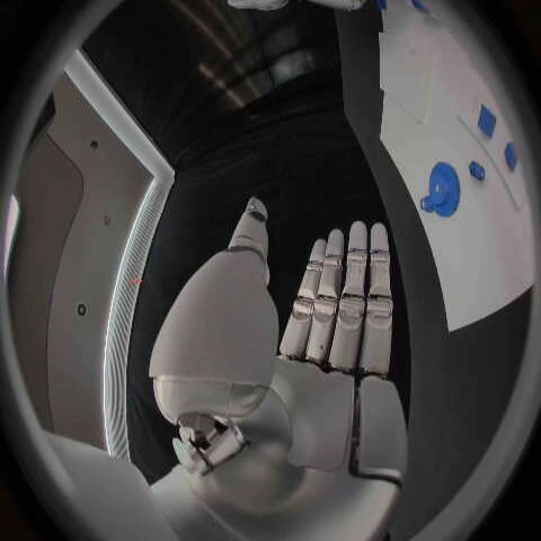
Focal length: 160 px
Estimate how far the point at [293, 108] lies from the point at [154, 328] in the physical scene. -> They're about 178.1 centimetres apart.
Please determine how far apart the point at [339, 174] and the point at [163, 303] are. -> About 136.9 centimetres, straight-line.
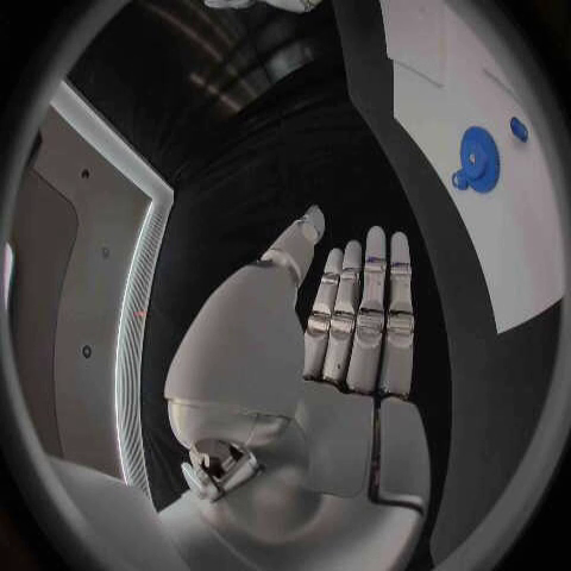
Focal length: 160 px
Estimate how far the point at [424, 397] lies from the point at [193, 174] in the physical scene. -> They're about 226.1 centimetres apart.
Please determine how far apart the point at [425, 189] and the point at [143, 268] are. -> About 201.8 centimetres, straight-line.
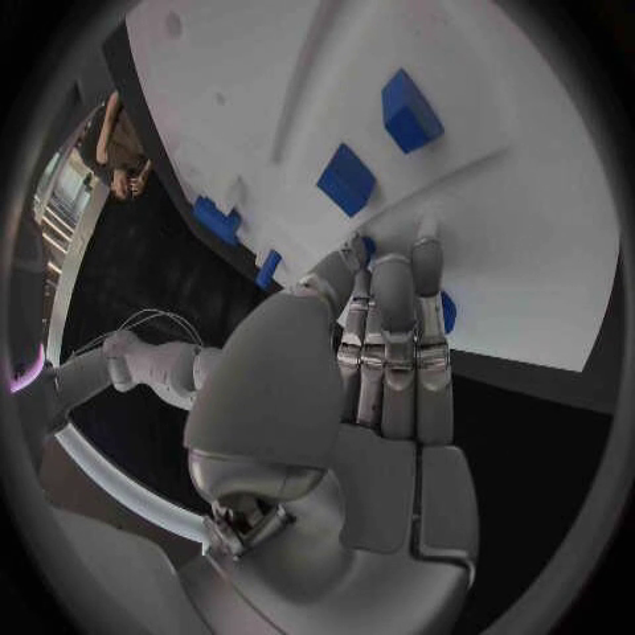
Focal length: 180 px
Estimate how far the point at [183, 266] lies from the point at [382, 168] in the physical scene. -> They're about 89.7 centimetres apart.
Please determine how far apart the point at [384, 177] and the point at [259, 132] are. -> About 7.0 centimetres, straight-line.
